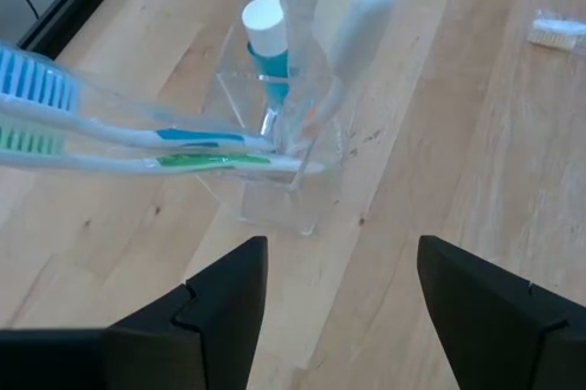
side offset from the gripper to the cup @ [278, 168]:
Left: 25 mm.
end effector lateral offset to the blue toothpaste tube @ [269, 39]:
Left: 29 mm.
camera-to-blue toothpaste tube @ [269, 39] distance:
192 mm.
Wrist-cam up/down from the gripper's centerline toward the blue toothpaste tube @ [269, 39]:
Up.
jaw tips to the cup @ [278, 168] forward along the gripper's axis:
101 mm.
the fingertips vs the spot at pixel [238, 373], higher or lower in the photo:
Higher.
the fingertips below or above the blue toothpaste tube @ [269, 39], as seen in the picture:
Below.
